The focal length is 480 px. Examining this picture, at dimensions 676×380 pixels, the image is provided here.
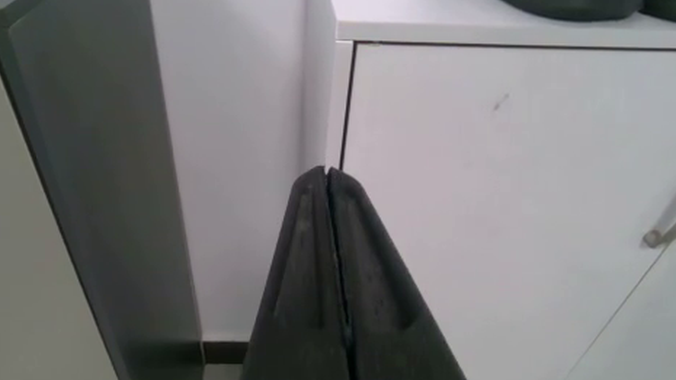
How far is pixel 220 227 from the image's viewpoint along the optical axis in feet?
2.216

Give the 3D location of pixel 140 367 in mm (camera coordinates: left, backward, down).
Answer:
(205, -469, 184)

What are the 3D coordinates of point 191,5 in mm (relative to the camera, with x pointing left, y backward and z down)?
(150, -476, -188)

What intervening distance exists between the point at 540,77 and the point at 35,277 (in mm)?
363

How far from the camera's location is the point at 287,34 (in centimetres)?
50.4

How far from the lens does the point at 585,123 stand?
287 millimetres

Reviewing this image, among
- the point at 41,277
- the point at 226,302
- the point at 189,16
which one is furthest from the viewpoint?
the point at 226,302

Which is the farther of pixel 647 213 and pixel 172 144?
pixel 172 144

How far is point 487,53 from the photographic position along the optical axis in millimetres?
257

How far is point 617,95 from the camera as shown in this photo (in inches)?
10.95

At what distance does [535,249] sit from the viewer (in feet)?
1.152

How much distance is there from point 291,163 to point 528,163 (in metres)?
0.358

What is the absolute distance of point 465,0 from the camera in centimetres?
27.6

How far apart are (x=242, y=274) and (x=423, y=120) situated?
537 mm

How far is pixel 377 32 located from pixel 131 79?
0.275 meters

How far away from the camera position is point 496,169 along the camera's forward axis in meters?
0.302

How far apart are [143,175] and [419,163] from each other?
300mm

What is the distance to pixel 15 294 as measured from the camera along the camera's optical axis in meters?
0.342

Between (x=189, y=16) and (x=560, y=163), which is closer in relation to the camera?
(x=560, y=163)

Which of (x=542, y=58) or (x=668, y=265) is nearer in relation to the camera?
(x=542, y=58)

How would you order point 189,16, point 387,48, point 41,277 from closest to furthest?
point 387,48 < point 41,277 < point 189,16

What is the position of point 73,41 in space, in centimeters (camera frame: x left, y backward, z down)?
(17.7, -30.2, -9.9)

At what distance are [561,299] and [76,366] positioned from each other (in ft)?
1.386
